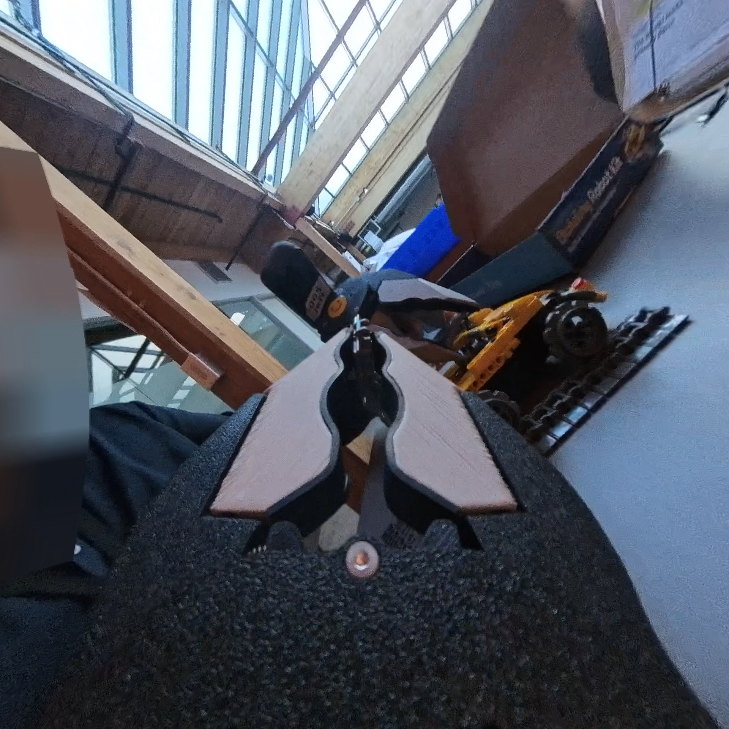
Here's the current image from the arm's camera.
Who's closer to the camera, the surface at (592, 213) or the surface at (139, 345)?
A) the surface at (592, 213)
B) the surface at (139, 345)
A

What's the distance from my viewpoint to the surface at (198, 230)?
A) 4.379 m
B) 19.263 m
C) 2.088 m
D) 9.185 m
A

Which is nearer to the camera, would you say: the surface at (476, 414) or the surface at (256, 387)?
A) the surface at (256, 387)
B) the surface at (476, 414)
B

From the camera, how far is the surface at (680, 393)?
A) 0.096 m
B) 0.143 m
B

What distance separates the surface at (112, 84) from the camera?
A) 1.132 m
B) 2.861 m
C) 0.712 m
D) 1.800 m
B

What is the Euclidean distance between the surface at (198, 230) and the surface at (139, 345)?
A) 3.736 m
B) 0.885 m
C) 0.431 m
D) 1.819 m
D

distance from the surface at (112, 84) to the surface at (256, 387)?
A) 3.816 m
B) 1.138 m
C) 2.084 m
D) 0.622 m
A

